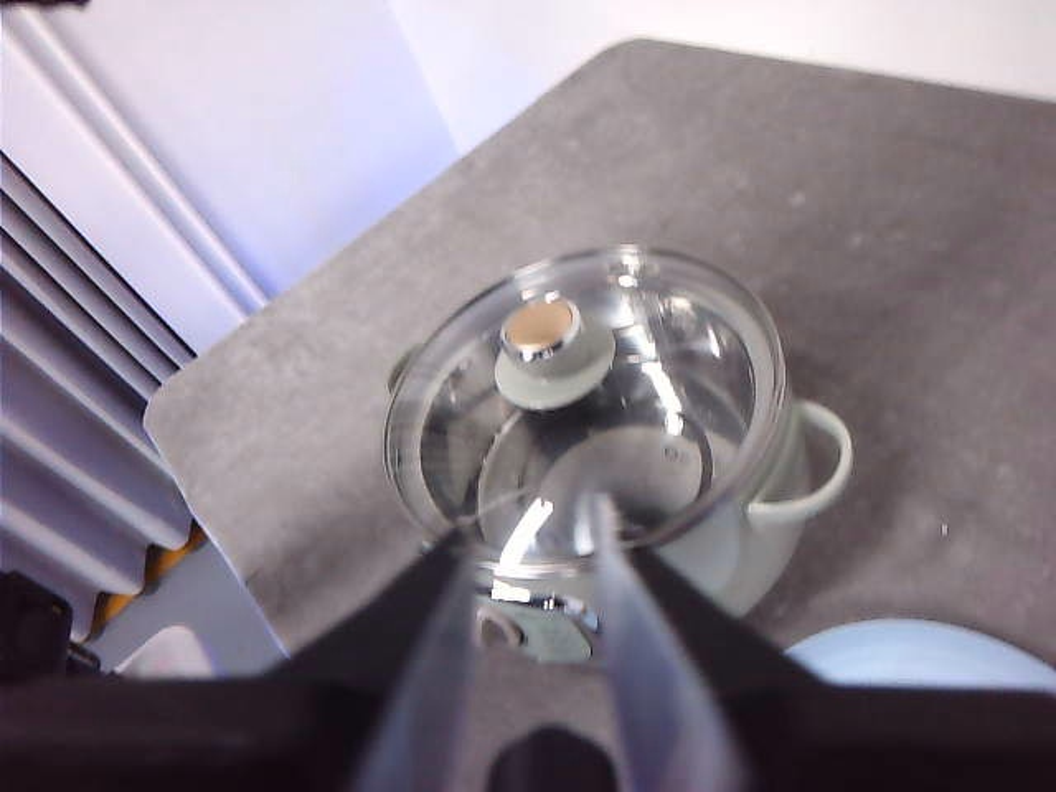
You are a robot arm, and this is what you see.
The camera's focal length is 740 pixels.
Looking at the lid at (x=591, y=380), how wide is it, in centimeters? From the image, the width of the lid at (x=591, y=380) is estimated at 23.3 centimeters.
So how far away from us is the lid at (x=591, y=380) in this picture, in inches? In camera coordinates, the lid at (x=591, y=380) has a depth of 15.3 inches.
